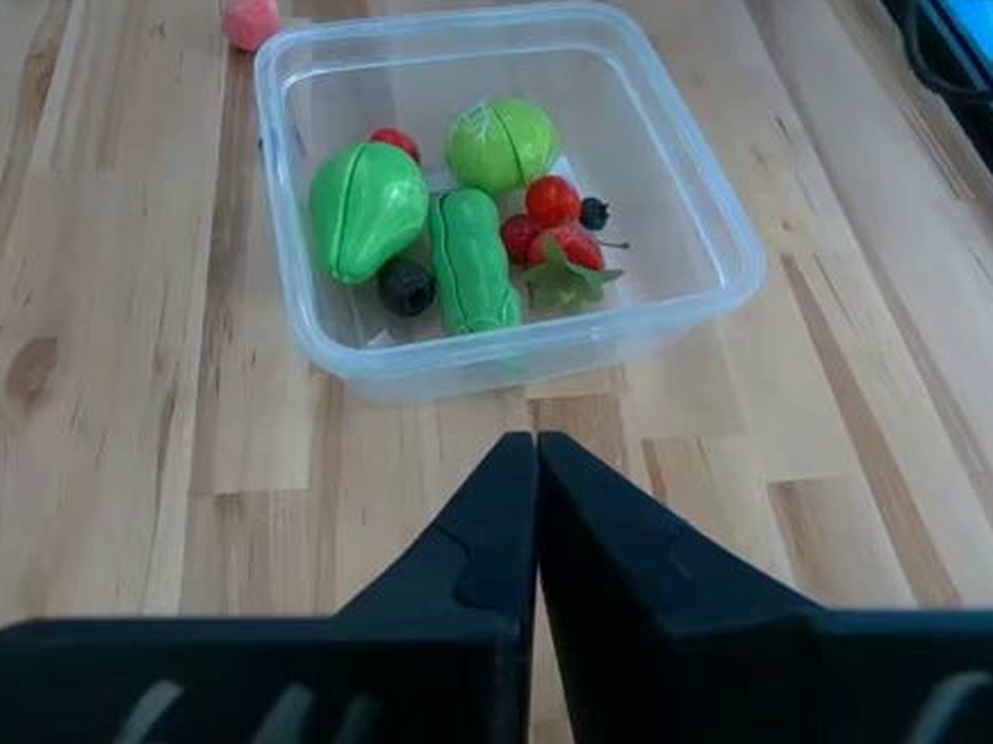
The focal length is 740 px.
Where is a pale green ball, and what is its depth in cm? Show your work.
Pixel: (499, 133)
Edges: (457, 175), (546, 115)
Size in the image = √((546 - 457)² + (175 - 115)²) = 107 px
Real size ≈ 4.8 cm
Depth = focal length · real size / size in the image = 740 · 4.8 / 107 = 33.2 cm
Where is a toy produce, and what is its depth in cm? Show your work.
Pixel: (370, 187)
Edges: (368, 144), (368, 278)
Size in the image = 278 - 144 = 134 px
Real size ≈ 5.6 cm
Depth = focal length · real size / size in the image = 740 · 5.6 / 134 = 30.9 cm
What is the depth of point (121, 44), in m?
0.40
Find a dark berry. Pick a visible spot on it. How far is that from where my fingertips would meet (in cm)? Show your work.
Where the fingertips would meet: at (542, 464), depth ≈ 10.9 cm
Dark berry: at (404, 280), depth ≈ 31.5 cm
Ahead = object depth - fingertip depth = 31.5 - 10.9 = 20.6 cm
Right of the fingertips ≈ -3.9 cm
Down from the fingertips ≈ -4.3 cm
Total distance = √(ahead² + right² + down²) = √(20.6² + (-3.9)² + (-4.3)²) = 21.4 cm
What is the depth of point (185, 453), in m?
0.28
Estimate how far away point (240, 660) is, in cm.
3.5
